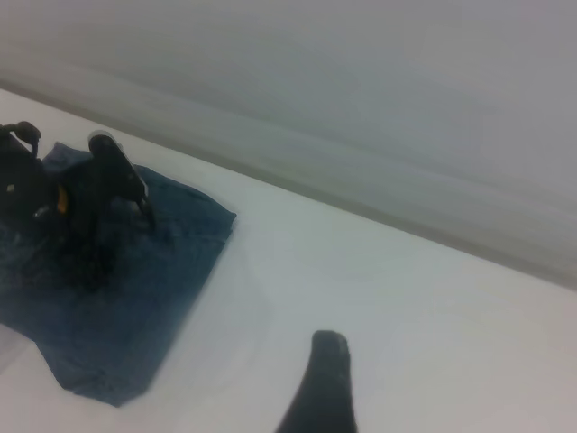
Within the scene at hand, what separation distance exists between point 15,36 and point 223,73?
1.027 ft

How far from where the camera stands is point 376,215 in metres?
0.775

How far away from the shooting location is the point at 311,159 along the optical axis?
0.755 meters

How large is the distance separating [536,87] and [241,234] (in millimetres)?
363

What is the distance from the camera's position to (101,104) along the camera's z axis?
82.5 centimetres

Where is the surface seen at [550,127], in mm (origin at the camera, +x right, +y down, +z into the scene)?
(271, -96, 563)

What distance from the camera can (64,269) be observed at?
622mm

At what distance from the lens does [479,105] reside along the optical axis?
1.864 feet

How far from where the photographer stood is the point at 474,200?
27.84 inches

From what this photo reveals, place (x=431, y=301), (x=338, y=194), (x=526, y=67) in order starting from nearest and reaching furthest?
(x=526, y=67), (x=431, y=301), (x=338, y=194)

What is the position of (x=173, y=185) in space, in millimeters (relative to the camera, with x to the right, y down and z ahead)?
(-143, -47, 711)

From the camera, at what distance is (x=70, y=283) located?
24.50 inches

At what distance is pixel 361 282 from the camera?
658 millimetres

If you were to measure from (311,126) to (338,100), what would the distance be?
0.069m

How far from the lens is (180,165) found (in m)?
0.730

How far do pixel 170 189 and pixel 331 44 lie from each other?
28.0 cm

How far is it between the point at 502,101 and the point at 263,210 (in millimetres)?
305

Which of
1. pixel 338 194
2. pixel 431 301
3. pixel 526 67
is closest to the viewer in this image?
pixel 526 67

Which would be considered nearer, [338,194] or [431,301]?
[431,301]

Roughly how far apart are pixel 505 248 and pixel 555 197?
12.3cm

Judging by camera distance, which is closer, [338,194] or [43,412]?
[43,412]

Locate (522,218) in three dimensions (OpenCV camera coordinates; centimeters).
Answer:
(30.5, -0.4, 70.7)
